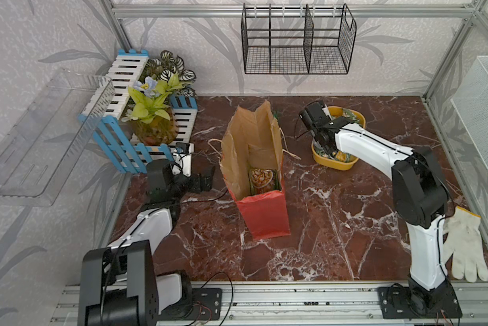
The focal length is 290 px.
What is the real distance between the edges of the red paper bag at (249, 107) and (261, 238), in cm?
37.5
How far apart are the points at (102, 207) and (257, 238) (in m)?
0.519
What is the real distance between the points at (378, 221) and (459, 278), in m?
0.240
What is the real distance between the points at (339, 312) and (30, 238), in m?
0.766
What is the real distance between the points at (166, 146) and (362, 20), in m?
0.779
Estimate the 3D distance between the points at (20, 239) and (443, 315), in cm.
101.5
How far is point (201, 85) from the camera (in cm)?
123.9
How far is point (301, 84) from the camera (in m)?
1.242
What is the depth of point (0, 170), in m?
0.603
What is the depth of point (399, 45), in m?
1.102
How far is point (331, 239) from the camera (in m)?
0.862
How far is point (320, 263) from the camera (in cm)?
82.0
